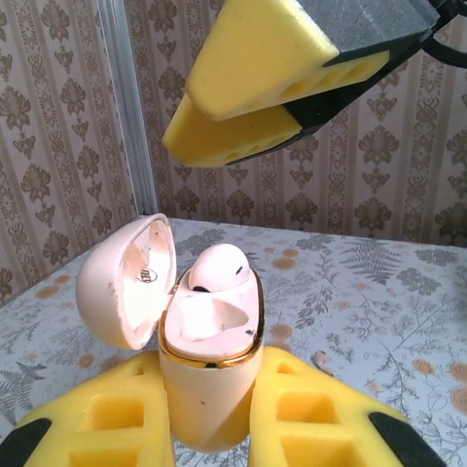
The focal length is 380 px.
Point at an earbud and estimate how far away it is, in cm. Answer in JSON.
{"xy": [221, 268], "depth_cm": 9.6}
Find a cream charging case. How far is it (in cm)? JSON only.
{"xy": [219, 321], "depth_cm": 8.5}
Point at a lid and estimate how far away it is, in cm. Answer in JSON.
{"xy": [113, 302], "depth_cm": 6.9}
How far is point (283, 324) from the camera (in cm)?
50.9
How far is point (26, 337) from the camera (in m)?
0.54
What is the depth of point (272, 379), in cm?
7.3
